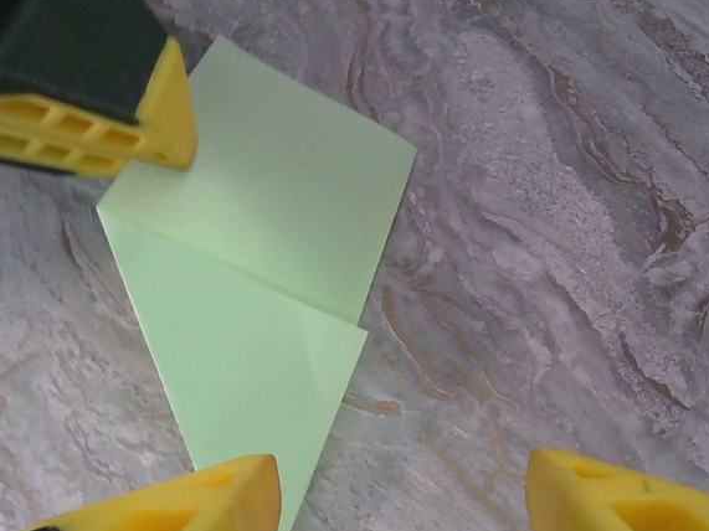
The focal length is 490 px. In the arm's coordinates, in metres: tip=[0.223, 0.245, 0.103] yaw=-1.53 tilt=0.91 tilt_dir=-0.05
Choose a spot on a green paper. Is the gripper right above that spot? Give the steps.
Green paper: at (296, 230)
Spot straight below the gripper: (375, 502)
Error right in the image: about -0.035 m
Error up in the image: about 0.102 m
Image right, in the arm's axes = (cos(yaw), sin(yaw)) = (cos(-1.53), sin(-1.53)) = (0.041, -0.999)
Image up, in the arm's axes = (-sin(yaw), cos(yaw)) = (0.999, 0.041)
Move = error right * image right + error up * image up = -0.035 * (0.041, -0.999) + 0.102 * (0.999, 0.041) = (0.100, 0.039) m
Target = tip + move = (0.223, 0.245) + (0.100, 0.039) = (0.323, 0.284) m
Distance to move = sqrt(0.100^2 + 0.039^2) = 0.107 m
Lined up (within 0.02 m)? 0.107 >= 0.02, so no
